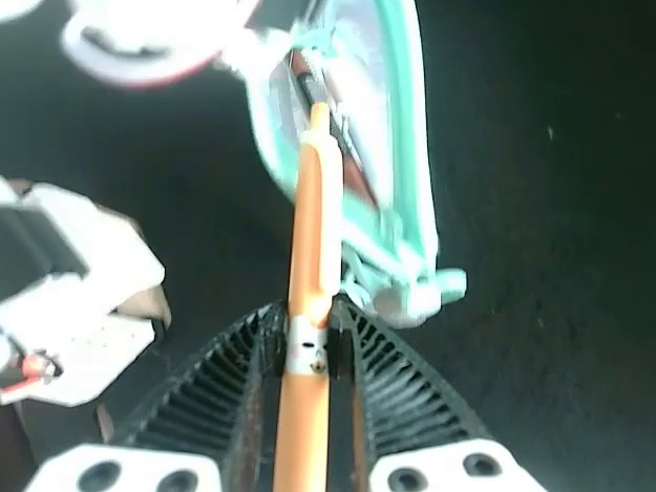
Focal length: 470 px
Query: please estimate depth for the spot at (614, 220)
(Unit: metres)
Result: 0.351m
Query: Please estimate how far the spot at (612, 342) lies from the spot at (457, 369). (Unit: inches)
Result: 4.7in
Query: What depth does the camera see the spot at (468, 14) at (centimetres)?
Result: 35.8cm
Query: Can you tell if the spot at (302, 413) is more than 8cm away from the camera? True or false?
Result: True
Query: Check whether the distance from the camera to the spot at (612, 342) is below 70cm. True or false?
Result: True
